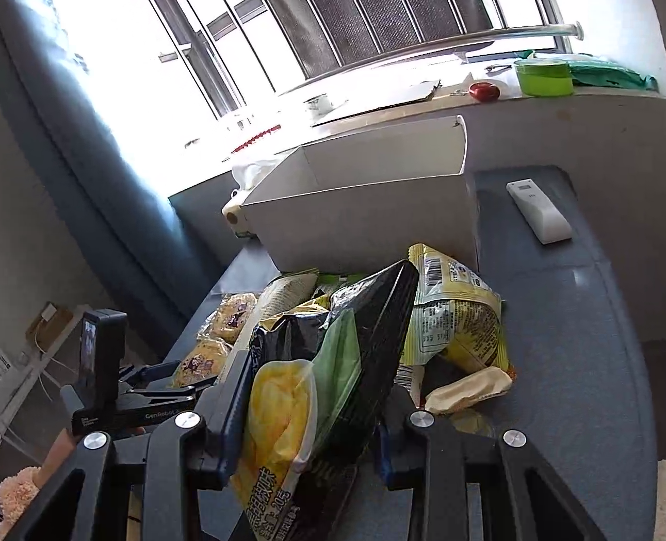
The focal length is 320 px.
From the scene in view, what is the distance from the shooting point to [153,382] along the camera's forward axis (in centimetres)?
34.4

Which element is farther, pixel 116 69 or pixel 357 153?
pixel 116 69

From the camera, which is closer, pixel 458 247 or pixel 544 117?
pixel 458 247

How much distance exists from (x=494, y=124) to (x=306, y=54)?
0.671m

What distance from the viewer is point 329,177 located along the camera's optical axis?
54.8 cm

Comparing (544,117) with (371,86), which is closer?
(544,117)

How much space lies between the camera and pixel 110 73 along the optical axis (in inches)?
22.68

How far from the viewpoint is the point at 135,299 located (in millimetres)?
781

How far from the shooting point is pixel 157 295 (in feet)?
2.528

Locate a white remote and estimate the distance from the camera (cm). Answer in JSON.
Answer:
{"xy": [539, 211], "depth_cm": 31.5}

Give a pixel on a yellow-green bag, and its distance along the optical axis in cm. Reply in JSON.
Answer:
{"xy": [454, 318], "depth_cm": 21.2}

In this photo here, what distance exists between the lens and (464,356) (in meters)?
0.219

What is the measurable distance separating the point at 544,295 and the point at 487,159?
30.1cm

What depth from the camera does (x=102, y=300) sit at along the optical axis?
87.3 cm

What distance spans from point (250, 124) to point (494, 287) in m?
1.136

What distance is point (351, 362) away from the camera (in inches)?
3.40

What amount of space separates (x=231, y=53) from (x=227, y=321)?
95.9 centimetres

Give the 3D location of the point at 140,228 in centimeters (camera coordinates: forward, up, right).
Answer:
(64.6, 10.3, -45.2)

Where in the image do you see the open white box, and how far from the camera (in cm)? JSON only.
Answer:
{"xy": [359, 226], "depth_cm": 33.9}

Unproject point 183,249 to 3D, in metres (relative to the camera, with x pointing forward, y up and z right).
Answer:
(0.730, 0.055, -0.372)
